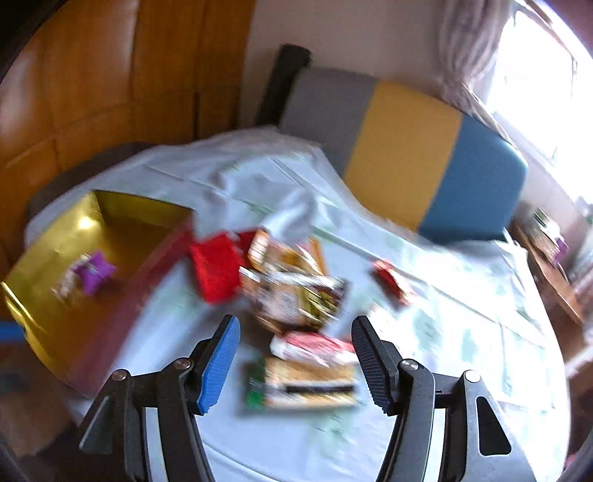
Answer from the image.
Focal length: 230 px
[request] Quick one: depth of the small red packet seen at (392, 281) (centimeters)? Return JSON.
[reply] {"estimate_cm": 31.7}
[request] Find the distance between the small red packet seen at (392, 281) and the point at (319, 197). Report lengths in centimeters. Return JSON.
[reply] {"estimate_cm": 23.3}
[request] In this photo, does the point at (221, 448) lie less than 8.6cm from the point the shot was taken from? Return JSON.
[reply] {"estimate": false}
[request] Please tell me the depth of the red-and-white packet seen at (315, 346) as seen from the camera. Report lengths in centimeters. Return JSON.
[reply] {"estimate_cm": 20.9}
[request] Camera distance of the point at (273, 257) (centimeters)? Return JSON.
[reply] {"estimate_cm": 28.0}
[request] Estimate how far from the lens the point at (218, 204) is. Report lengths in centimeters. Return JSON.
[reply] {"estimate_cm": 38.6}
